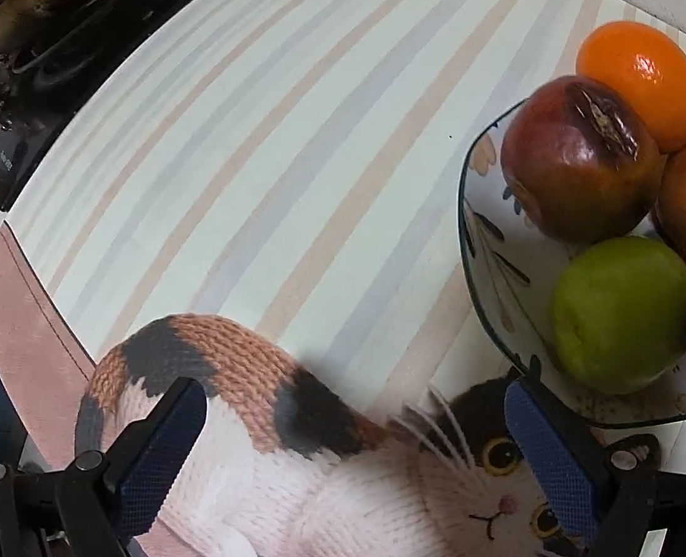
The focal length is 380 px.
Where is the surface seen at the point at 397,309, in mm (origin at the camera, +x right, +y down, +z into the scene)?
(23, 13, 161)

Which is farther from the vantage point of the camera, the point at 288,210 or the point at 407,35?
the point at 407,35

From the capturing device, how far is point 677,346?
86 mm

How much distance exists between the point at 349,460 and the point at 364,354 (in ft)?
0.15

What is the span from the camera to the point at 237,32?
256mm

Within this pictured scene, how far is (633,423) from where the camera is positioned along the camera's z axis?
10.0 centimetres

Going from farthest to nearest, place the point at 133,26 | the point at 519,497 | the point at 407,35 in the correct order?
the point at 133,26 → the point at 407,35 → the point at 519,497

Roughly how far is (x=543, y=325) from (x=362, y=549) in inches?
4.62

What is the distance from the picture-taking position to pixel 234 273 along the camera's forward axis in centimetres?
18.2

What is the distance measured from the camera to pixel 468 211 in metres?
0.14

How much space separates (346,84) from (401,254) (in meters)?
0.12

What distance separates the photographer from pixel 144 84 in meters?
0.26

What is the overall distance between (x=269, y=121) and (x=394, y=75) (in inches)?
3.17

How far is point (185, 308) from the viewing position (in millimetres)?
181

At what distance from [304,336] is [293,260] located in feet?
0.12

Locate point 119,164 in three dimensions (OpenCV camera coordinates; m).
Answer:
(-0.160, -0.080, 0.230)

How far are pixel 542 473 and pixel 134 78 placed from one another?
14.85 inches

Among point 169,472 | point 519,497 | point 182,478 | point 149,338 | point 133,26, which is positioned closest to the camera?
point 169,472

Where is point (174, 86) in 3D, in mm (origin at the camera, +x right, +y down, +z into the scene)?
(-130, -146, 246)

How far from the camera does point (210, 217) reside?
0.644 feet

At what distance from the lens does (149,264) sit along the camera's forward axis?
19.5cm

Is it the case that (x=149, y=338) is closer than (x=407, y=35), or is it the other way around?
(x=149, y=338)

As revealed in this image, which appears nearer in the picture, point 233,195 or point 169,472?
point 169,472
